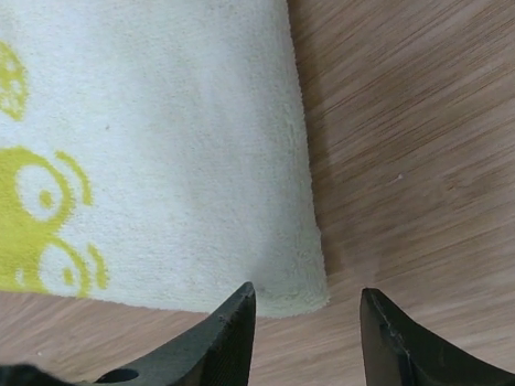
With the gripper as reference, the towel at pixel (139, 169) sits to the left.
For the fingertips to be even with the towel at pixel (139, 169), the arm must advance 0.037 m.
